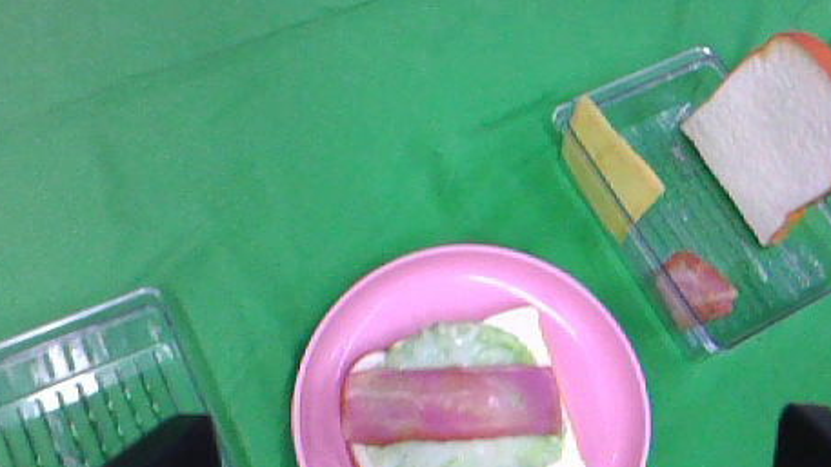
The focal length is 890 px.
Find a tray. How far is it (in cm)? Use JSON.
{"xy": [646, 104], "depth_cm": 66.9}
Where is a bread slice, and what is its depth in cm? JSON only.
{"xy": [782, 135], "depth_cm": 58.3}
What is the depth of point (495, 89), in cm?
65.6
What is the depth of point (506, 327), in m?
0.554
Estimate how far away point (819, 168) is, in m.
0.568
